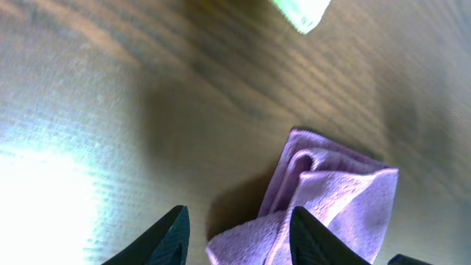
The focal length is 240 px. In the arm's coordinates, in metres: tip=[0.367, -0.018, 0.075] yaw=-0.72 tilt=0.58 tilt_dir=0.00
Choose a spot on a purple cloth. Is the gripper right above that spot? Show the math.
Purple cloth: at (327, 179)
Spot straight below the gripper: (183, 169)
Error right in the picture ≈ 0.095 m
Error up in the picture ≈ -0.006 m
Picture right, in the arm's axes = (cos(yaw), sin(yaw)) = (cos(-0.72), sin(-0.72)) = (0.752, -0.659)
Picture up, in the arm's axes = (-sin(yaw), cos(yaw)) = (0.659, 0.752)
Move = error right × picture right + error up × picture up = 0.095 × (0.752, -0.659) + (-0.006) × (0.659, 0.752) = (0.067, -0.067) m
New position = tip + move = (0.367, -0.018) + (0.067, -0.067) = (0.434, -0.085) m
Distance to move = √(0.067² + (-0.067)²) = 0.095 m
Lined up (within 0.02 m)? 0.095 ≥ 0.02, so no
